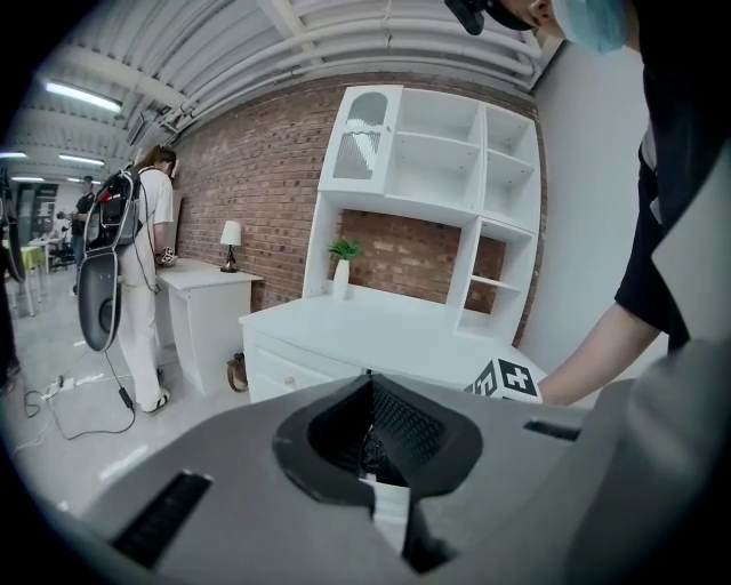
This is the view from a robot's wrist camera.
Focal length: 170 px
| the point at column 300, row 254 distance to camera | 112.9 centimeters. |
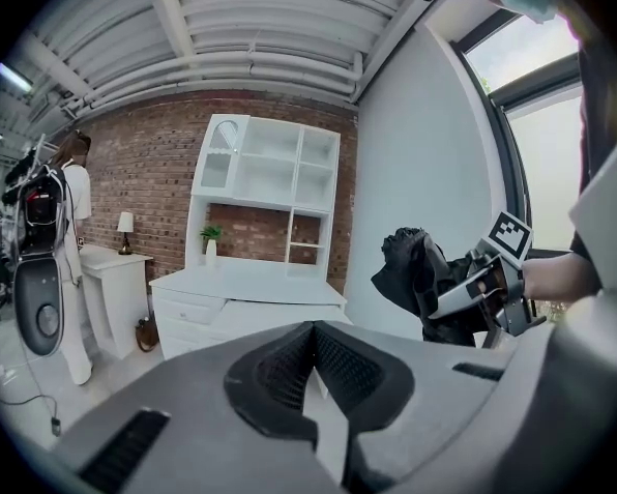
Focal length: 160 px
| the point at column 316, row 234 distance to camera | 142.4 centimeters. |
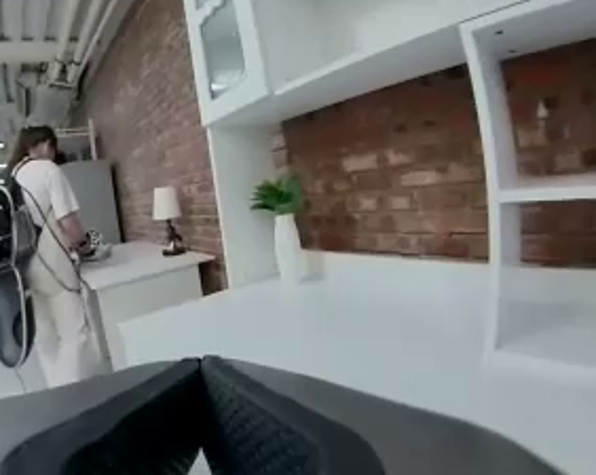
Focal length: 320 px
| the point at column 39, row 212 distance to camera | 112.7 centimeters. |
